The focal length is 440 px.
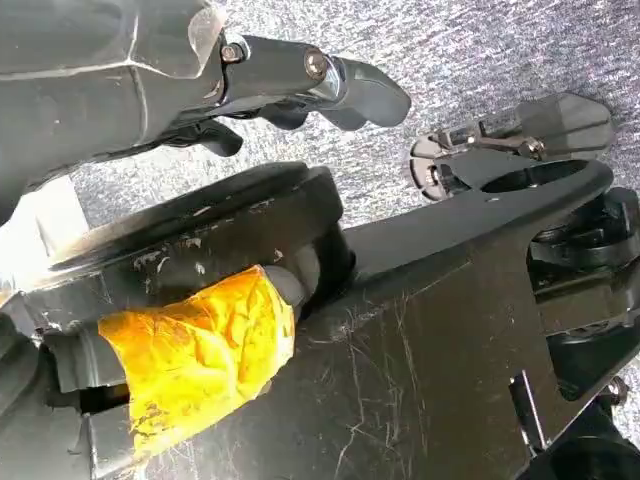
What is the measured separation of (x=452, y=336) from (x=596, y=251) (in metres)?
0.104

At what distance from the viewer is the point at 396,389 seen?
0.485ft

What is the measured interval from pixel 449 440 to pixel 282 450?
7.0cm

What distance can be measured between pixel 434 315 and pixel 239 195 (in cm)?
8.0

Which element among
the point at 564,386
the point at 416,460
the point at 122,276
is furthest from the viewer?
the point at 564,386

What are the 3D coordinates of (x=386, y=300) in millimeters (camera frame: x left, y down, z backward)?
(-22, 20, -145)

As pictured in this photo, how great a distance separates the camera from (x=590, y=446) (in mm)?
372

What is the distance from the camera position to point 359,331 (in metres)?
0.139

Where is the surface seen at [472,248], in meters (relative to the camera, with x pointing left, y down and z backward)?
(-0.057, 0.003, -0.168)

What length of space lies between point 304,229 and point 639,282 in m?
0.180

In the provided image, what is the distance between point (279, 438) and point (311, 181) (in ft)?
0.261

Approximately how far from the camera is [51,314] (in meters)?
0.118

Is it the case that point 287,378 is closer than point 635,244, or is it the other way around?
point 287,378

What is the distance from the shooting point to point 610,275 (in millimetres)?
210

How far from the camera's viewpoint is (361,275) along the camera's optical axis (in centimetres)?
15.6

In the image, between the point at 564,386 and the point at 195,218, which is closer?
the point at 195,218

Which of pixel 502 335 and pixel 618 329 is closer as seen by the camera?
pixel 502 335

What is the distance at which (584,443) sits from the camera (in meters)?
0.375

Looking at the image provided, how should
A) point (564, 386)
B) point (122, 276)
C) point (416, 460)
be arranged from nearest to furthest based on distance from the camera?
point (122, 276), point (416, 460), point (564, 386)

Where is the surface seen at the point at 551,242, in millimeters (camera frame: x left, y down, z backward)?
(-121, 1, -238)

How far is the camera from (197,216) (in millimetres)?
121

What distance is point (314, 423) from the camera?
13.2 centimetres

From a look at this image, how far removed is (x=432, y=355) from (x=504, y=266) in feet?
0.165
